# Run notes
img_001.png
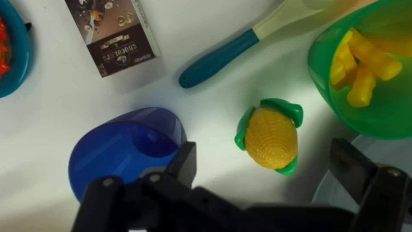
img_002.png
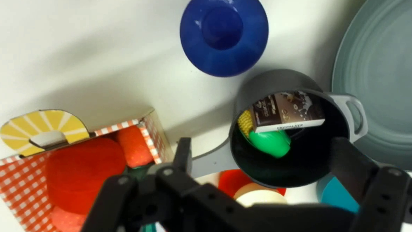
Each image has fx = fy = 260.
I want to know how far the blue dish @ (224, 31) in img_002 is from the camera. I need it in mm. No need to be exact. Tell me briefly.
220 millimetres.
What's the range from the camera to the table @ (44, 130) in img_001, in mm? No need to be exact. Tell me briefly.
About 245 millimetres.
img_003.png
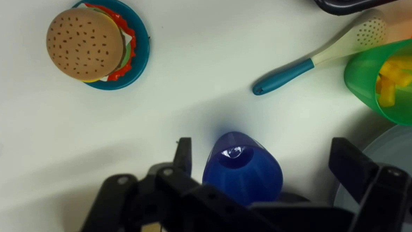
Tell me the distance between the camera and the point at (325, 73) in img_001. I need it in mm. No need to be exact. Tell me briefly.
Somewhere near 141 millimetres.
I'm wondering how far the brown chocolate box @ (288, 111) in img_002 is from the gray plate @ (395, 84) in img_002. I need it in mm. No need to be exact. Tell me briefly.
149 millimetres or so.
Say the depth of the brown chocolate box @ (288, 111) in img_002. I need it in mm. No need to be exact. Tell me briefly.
It's about 273 millimetres away.
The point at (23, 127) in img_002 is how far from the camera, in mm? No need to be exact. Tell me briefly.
About 230 millimetres.
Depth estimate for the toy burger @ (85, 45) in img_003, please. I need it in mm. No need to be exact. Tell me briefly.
The depth is 226 millimetres.
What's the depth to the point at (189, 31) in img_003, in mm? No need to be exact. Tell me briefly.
Its depth is about 287 millimetres.
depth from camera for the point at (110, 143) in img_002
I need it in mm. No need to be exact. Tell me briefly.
281 millimetres.
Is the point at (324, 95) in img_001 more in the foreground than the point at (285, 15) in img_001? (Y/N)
Y
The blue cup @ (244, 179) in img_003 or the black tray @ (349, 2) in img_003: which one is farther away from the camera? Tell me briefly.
It's the blue cup.
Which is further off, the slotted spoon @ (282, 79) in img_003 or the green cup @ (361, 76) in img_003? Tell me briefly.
The slotted spoon is further.
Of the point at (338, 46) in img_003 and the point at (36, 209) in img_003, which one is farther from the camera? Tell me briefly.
That would be the point at (36, 209) in img_003.
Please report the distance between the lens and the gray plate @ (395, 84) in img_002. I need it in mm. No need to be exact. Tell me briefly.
Maybe 307 millimetres.
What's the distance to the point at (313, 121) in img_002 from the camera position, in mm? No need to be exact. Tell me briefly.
Looks like 270 millimetres.
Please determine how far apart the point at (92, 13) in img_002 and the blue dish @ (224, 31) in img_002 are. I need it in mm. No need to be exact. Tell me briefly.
My estimate is 172 millimetres.
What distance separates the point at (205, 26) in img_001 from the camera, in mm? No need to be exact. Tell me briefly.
The point at (205, 26) in img_001 sits about 207 millimetres away.
